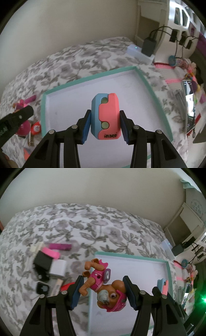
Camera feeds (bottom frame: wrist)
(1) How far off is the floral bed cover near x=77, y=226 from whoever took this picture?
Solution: Approx. 0.280 metres
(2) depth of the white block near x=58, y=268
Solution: Approx. 0.178 metres
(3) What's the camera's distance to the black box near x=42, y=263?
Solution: Approx. 0.166 metres
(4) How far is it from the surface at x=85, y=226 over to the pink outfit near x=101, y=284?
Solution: Approx. 0.251 metres
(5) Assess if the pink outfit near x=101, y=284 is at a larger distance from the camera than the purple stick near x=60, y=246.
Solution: No
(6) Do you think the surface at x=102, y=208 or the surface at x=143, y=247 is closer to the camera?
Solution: The surface at x=143, y=247
